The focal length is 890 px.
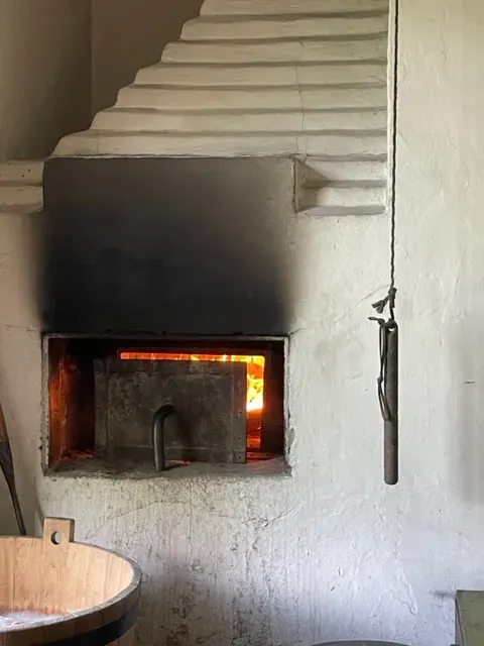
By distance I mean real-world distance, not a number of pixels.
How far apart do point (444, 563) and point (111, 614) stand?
91 centimetres

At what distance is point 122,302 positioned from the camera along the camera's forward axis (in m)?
2.28

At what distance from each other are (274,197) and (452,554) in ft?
3.22

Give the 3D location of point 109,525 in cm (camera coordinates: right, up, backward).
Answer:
(-34, -52, -229)

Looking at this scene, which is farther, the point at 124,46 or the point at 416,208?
the point at 124,46

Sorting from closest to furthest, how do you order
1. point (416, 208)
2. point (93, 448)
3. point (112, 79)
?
1. point (416, 208)
2. point (93, 448)
3. point (112, 79)

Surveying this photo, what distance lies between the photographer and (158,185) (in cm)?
224

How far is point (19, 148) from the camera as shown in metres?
2.45

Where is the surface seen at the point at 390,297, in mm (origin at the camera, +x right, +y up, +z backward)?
(340, 59, -2027)

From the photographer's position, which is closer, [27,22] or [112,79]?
[27,22]

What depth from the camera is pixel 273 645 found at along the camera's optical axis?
224 cm

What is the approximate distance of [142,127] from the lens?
2273 mm

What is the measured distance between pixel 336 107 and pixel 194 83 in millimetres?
372

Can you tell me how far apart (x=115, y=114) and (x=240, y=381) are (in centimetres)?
77

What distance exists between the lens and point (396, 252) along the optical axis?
7.09 feet

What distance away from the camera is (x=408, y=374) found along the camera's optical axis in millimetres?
2166

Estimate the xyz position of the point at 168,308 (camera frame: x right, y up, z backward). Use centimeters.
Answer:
(-19, 4, -227)

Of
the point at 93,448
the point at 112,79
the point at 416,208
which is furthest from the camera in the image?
the point at 112,79

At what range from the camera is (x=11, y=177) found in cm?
228

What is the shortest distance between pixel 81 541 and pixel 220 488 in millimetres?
393

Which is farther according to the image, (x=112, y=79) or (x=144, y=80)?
(x=112, y=79)

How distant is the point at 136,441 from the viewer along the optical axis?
2418 mm

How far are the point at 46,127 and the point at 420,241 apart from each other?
1205 millimetres
